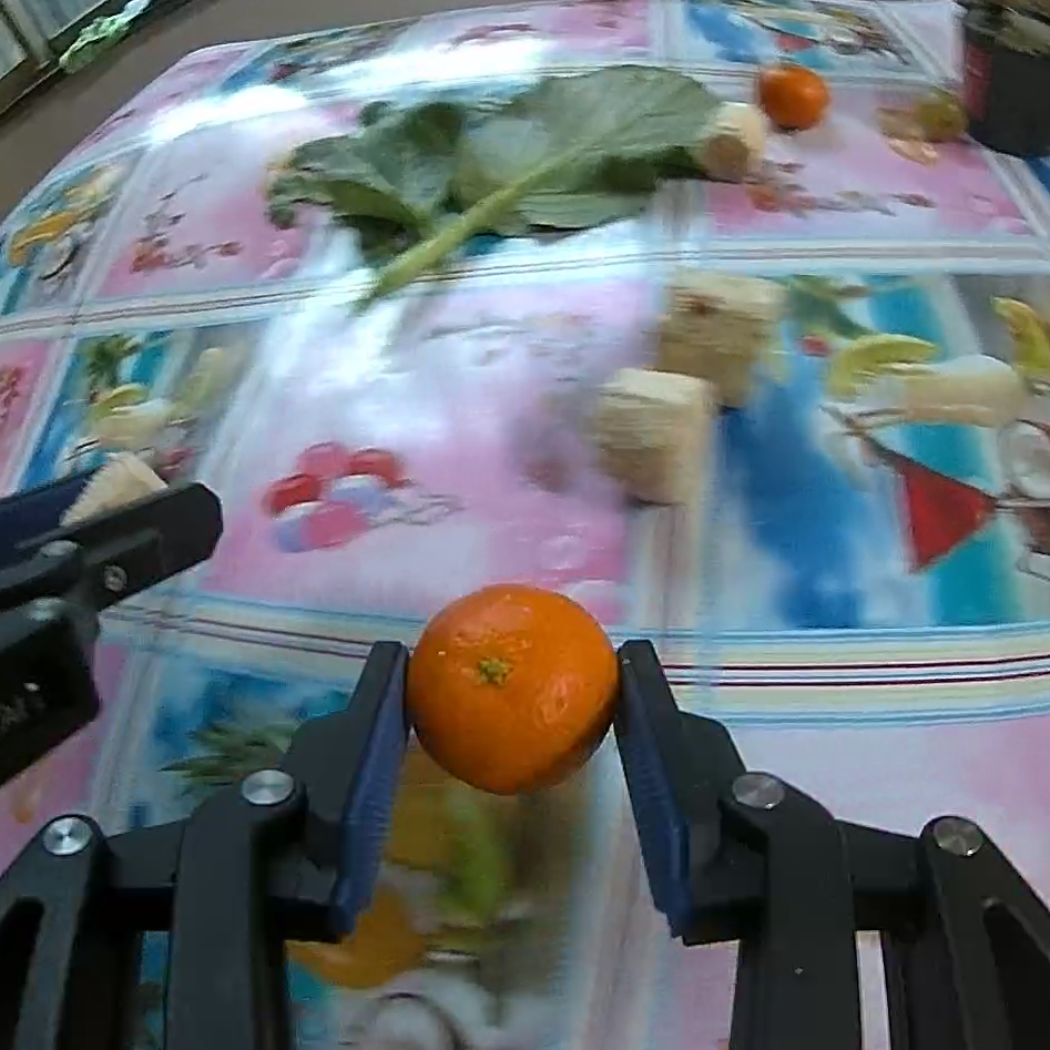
The breadth of the orange at (512, 679) is about 3.3 centimetres.
Seen from the camera, the orange at (512, 679) lies at a depth of 9.8 centimetres.
